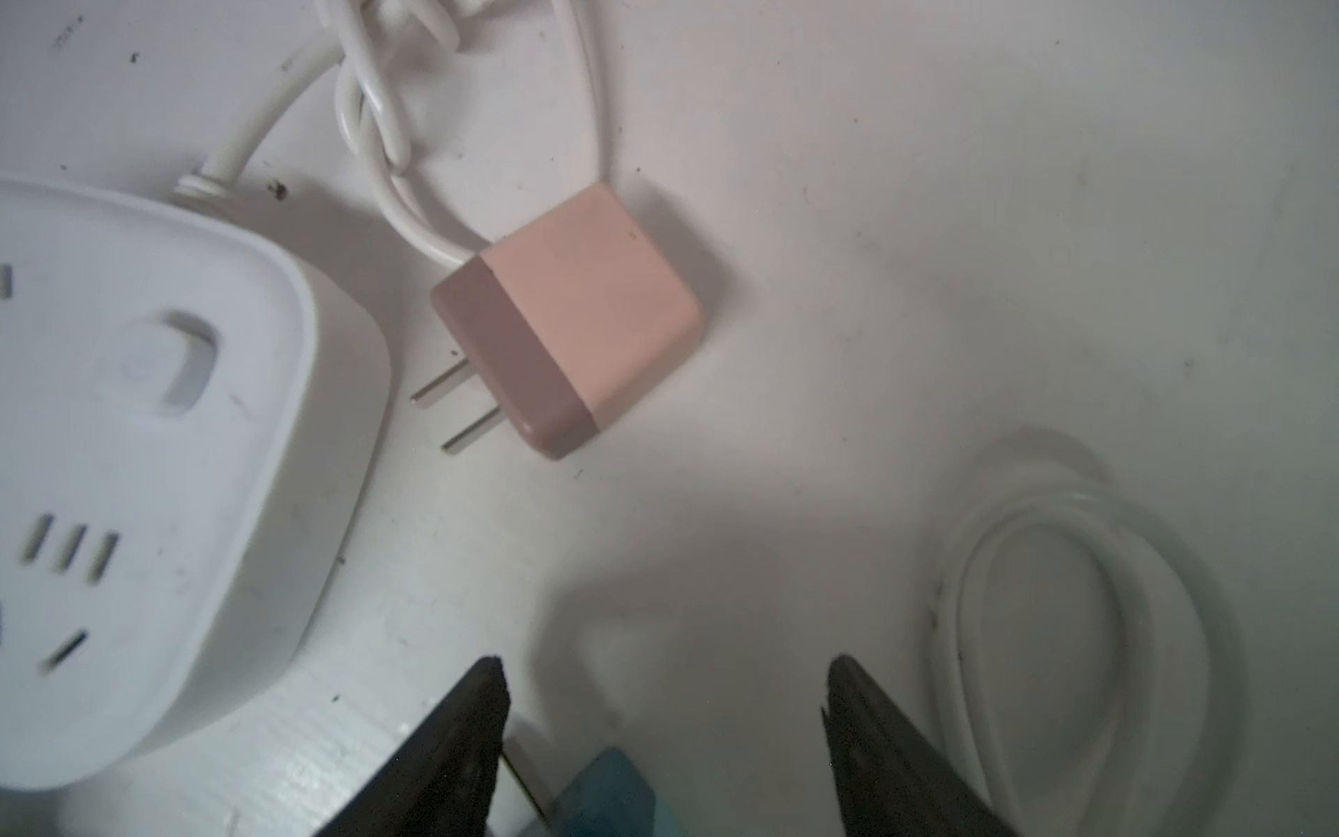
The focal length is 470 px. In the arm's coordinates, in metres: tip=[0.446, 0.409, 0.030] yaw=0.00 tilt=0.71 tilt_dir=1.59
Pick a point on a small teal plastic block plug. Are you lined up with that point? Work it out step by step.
Small teal plastic block plug: pixel (608, 793)
Where the gripper would land if it went straight down: (663, 660)
Gap right in the picture ≈ -0.011 m
Gap up in the picture ≈ -0.023 m
Picture right, in the arm's axes = (cos(yaw), sin(yaw)) = (cos(0.00), sin(0.00)) = (1.000, 0.000)
Picture up, in the arm's axes = (-sin(yaw), cos(yaw)) = (0.000, 1.000)
Move = gap right * picture right + gap up * picture up = -0.011 * (1.000, 0.000) + (-0.023) * (0.000, 1.000) = (-0.011, -0.023) m
Target = tip + move = (0.446, 0.409) + (-0.011, -0.023) = (0.435, 0.386) m
Distance to move = sqrt((-0.011)^2 + (-0.023)^2) = 0.025 m
Lined up (within 0.02 m)? 0.025 >= 0.02, so no
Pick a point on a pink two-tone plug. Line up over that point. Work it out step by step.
Pink two-tone plug: pixel (580, 319)
Where the gripper would land if it went straight down: (663, 660)
Gap right in the picture ≈ -0.016 m
Gap up in the picture ≈ 0.067 m
Picture right, in the arm's axes = (cos(yaw), sin(yaw)) = (cos(0.00), sin(0.00)) = (1.000, 0.000)
Picture up, in the arm's axes = (-sin(yaw), cos(yaw)) = (0.000, 1.000)
Move = gap right * picture right + gap up * picture up = -0.016 * (1.000, 0.000) + 0.067 * (0.000, 1.000) = (-0.016, 0.067) m
Target = tip + move = (0.446, 0.409) + (-0.016, 0.067) = (0.430, 0.476) m
Distance to move = sqrt((-0.016)^2 + 0.067^2) = 0.069 m
Lined up already (within 0.02 m)? 0.069 >= 0.02, so no
